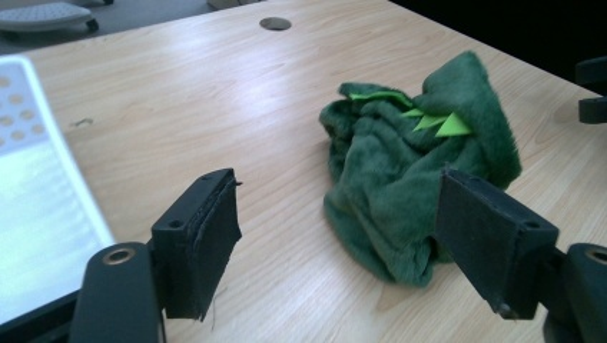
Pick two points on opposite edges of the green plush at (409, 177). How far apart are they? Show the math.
Real span ≈ 13.4 cm
Edges: (323, 200), (516, 150)
Span in the image = √((516 − 323)² + (200 − 150)²) = 199 px
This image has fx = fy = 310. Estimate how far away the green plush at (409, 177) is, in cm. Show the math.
Depth = focal length × real span ÷ span in the image = 310 × 13.4 ÷ 199 = 20.9 cm
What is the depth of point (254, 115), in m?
0.325
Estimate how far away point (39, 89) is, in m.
0.209
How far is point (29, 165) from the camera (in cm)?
25.5
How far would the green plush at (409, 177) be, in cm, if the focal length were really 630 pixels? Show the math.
Depth = focal length × real span ÷ span in the image = 630 × 13.4 ÷ 199 = 42.4 cm
